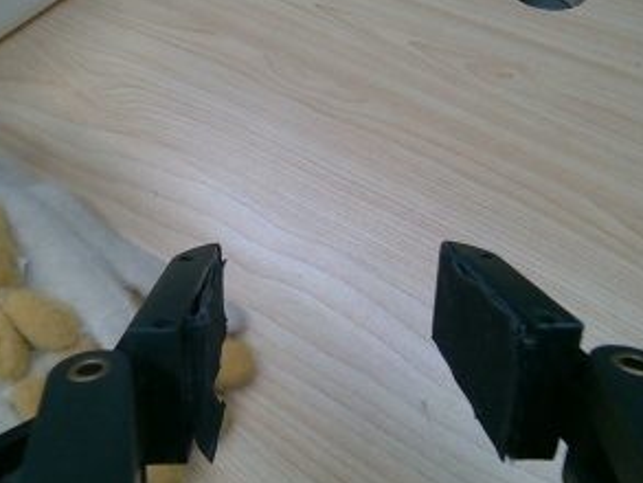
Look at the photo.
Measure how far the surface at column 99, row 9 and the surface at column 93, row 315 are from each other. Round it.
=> roughly 0.27 metres
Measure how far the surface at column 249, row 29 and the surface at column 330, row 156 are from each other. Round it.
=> roughly 0.13 metres
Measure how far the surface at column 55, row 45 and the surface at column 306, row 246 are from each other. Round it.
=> roughly 0.24 metres
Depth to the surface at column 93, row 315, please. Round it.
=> Approximately 0.18 metres.
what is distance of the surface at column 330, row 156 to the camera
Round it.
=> 0.26 metres from the camera.
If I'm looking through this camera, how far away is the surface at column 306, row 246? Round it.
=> Close to 0.23 metres.
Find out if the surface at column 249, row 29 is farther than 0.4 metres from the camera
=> no
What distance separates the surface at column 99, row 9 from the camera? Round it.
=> Depth: 0.34 metres.
